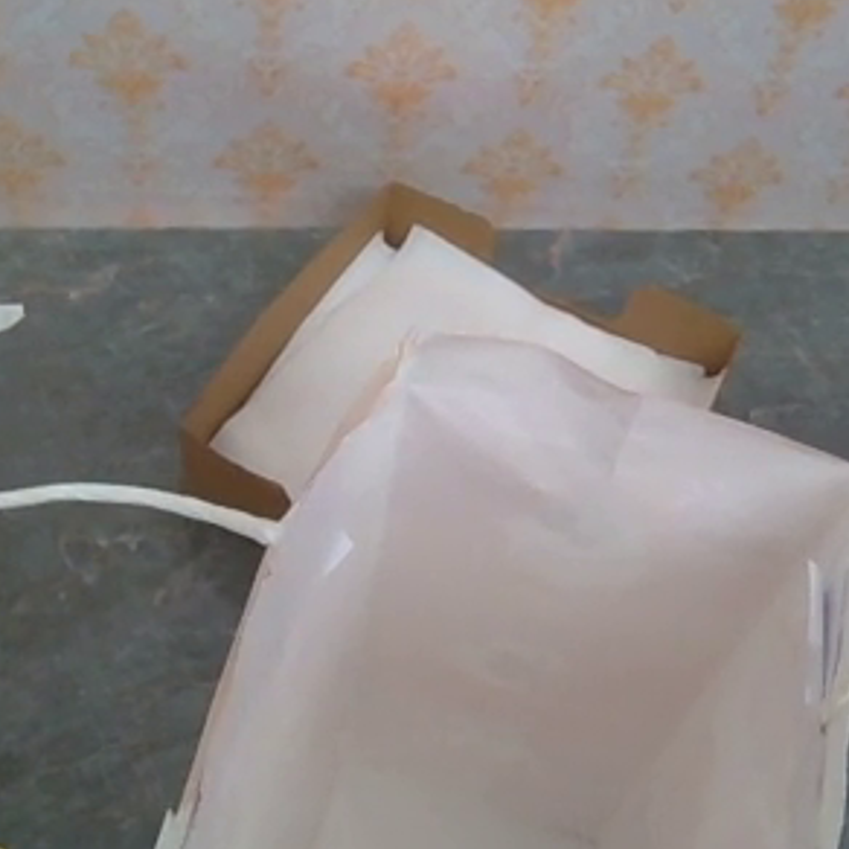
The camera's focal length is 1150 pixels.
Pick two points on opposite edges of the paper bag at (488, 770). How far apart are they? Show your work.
True size ≈ 12.4 cm
Opposite edges: (199, 750), (843, 795)
Size in the image = √((843 − 199)² + (795 − 750)²) = 646 px
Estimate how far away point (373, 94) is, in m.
0.623
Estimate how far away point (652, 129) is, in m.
0.664
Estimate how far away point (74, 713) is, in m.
0.476
